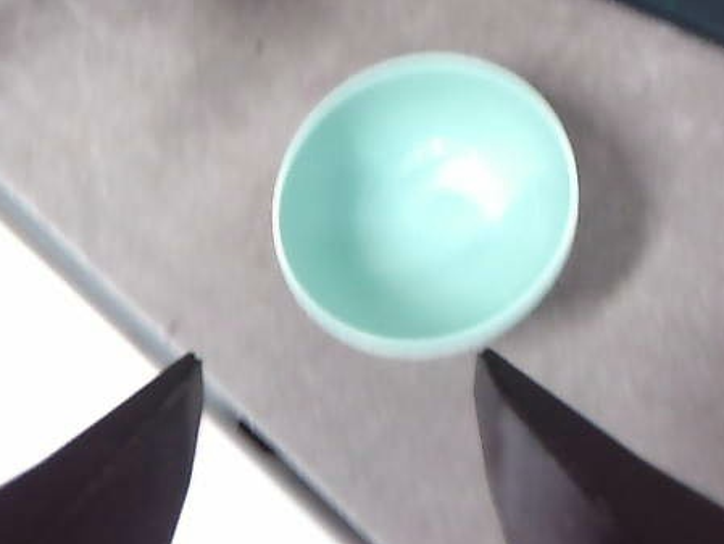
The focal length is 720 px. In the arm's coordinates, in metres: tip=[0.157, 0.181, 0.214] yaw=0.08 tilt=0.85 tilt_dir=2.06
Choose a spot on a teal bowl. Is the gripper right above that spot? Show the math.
Teal bowl: at (424, 202)
Spot straight below the gripper: (532, 449)
Gap right in the image ≈ -0.036 m
Gap up in the image ≈ 0.108 m
Image right, in the arm's axes = (cos(yaw), sin(yaw)) = (cos(0.08), sin(0.08)) = (0.997, 0.080)
Image up, in the arm's axes = (-sin(yaw), cos(yaw)) = (-0.080, 0.997)
Move = gap right × image right + gap up × image up = -0.036 × (0.997, 0.080) + 0.108 × (-0.080, 0.997) = (-0.045, 0.105) m
New position = tip + move = (0.157, 0.181) + (-0.045, 0.105) = (0.112, 0.286) m
Length of the move = √((-0.045)² + 0.105²) = 0.114 m
Lined up (within 0.02 m)? 0.114 ≥ 0.02, so no
